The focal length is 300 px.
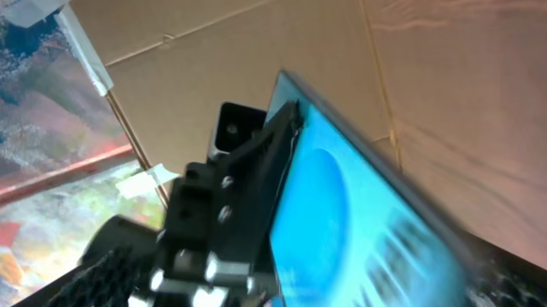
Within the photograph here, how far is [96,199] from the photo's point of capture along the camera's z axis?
29.52 inches

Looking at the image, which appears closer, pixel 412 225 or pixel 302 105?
pixel 412 225

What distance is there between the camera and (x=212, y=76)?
0.66 m

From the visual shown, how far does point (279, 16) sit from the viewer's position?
0.63 meters

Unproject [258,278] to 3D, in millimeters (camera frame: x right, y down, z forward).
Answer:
(-7, 60, 147)

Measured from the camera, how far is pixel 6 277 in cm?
80.4

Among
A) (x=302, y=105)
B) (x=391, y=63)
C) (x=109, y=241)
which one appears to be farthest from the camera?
(x=391, y=63)

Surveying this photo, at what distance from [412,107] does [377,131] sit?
0.17m

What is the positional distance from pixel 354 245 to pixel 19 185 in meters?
0.91

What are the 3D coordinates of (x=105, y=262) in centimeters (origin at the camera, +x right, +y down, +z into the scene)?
(-4.4, 2.9, 7.9)

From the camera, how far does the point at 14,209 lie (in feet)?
2.44

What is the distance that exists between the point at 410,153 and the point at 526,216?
31.9 centimetres

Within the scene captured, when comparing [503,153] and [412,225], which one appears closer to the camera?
[412,225]

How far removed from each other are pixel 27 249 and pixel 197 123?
56.9cm

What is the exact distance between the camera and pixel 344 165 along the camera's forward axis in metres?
0.09

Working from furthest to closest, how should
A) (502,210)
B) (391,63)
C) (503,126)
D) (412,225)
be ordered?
(391,63), (502,210), (503,126), (412,225)

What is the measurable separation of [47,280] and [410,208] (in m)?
1.04

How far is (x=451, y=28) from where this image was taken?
374 mm

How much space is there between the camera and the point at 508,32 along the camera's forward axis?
0.29 meters

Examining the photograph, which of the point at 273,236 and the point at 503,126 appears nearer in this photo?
the point at 273,236

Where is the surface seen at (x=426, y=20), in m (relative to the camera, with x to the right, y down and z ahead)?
(0.216, -0.189, 0.424)

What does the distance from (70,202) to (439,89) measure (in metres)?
0.84

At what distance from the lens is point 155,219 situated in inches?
30.75
